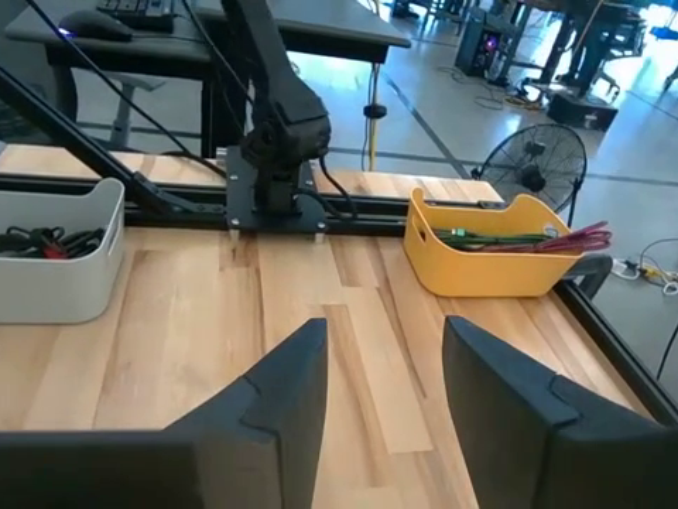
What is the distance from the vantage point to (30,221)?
1.558ft

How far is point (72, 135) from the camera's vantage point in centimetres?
46.7

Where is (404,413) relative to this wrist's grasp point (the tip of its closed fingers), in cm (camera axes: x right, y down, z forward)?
(4.7, 12.3, 29.8)

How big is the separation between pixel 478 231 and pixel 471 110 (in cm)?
356.3

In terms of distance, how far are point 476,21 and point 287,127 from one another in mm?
4790

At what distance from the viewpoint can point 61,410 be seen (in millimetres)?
352

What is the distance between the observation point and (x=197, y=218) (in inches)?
21.82

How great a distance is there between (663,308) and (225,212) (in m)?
2.25

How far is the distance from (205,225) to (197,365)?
20.7cm

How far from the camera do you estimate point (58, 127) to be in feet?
1.51

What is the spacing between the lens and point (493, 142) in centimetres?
339.1

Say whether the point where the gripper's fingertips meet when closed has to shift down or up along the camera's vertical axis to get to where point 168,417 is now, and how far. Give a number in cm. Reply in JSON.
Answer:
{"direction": "down", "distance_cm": 11.1}

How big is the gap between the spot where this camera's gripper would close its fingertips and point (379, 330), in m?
0.38

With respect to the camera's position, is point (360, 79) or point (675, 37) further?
point (675, 37)

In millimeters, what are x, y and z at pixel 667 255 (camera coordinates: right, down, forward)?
(1828, 4, 2495)

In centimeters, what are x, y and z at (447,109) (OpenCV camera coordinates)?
(90.1, -120.5, 379.0)

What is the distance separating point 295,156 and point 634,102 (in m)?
5.58

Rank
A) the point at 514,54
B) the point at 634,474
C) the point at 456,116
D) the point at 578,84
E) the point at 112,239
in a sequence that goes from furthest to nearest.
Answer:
the point at 514,54, the point at 578,84, the point at 456,116, the point at 112,239, the point at 634,474

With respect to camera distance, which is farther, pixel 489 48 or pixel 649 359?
pixel 489 48

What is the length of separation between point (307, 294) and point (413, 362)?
13.5 centimetres

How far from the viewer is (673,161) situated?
3717 mm

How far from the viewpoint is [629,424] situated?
5.9 cm

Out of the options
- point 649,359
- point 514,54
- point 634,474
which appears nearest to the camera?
point 634,474

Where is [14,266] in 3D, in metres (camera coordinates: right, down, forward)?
(-0.255, 0.009, 0.360)

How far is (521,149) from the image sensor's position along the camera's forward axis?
7.149 feet

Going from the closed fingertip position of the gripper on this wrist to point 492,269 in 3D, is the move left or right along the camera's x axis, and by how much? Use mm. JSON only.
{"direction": "right", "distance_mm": 163}

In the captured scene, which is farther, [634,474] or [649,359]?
[649,359]
